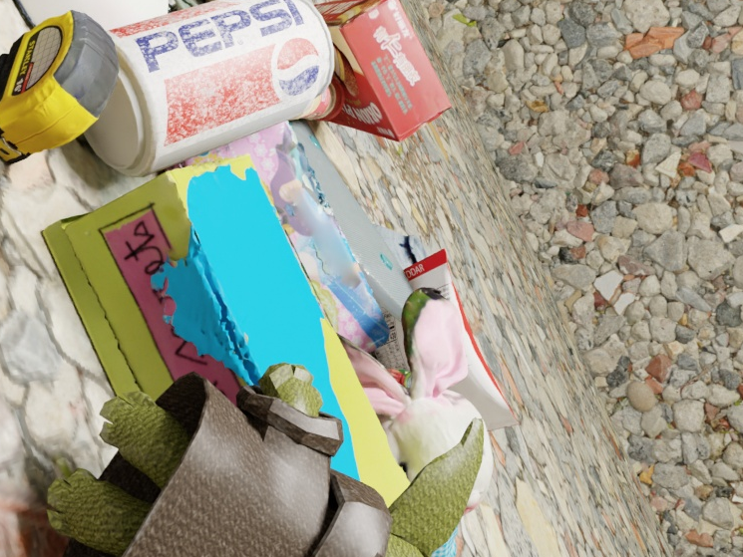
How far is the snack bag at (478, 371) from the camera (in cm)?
75.5
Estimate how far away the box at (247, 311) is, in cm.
46.3
